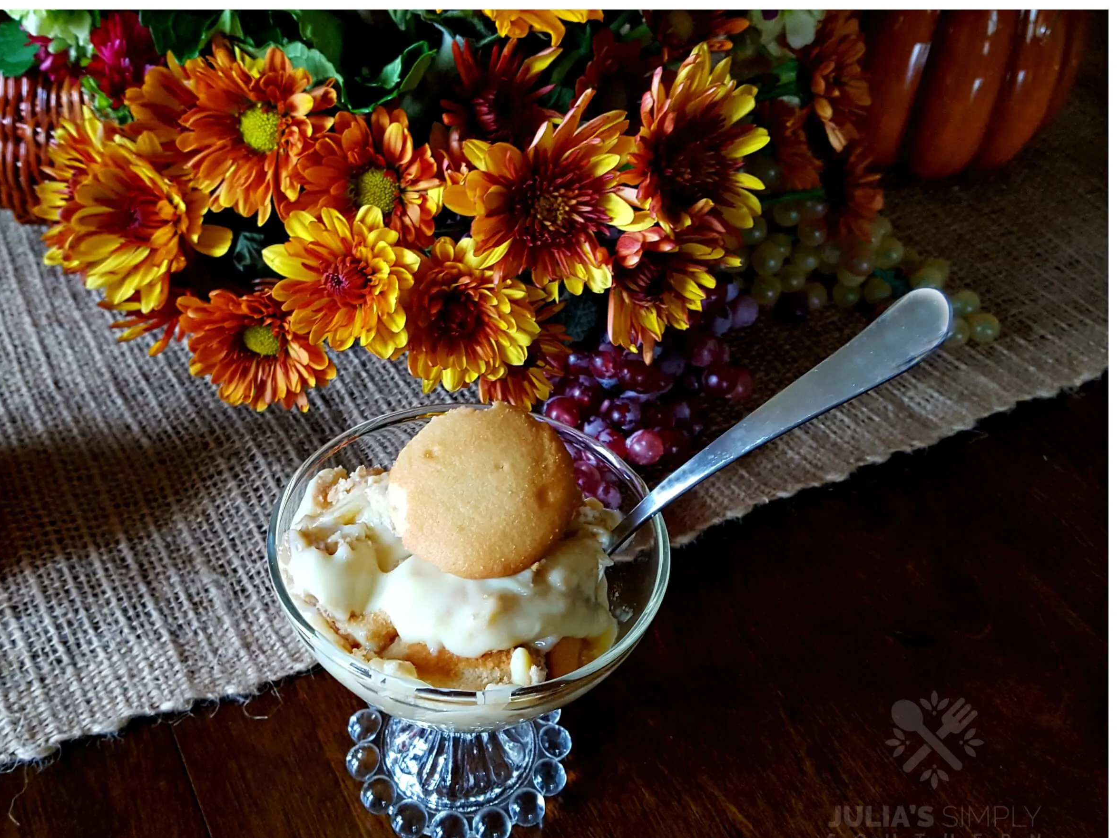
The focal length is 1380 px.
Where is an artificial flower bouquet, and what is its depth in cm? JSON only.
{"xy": [472, 196], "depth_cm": 37.0}
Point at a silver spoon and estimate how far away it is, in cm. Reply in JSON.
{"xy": [813, 395], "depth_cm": 34.8}
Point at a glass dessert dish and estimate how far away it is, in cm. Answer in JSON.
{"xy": [464, 729], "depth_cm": 36.2}
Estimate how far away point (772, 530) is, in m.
0.442
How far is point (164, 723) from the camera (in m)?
0.391
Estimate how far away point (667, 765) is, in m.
0.384
